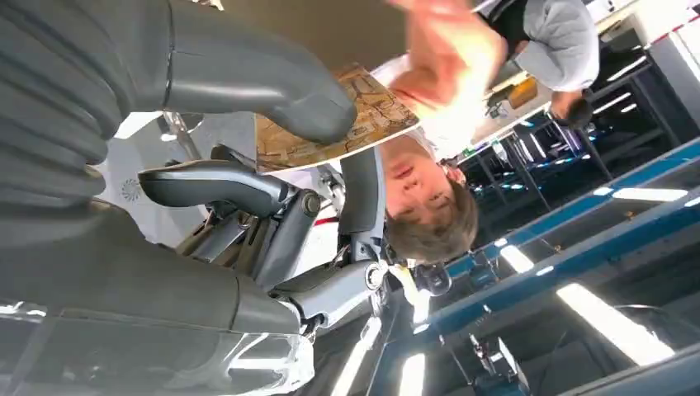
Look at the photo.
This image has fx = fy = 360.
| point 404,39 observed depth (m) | 0.29 |
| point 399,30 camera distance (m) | 0.29 |
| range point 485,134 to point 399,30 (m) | 2.50 |
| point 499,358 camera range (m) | 1.93 |
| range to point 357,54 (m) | 0.30 |
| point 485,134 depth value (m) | 2.58 |
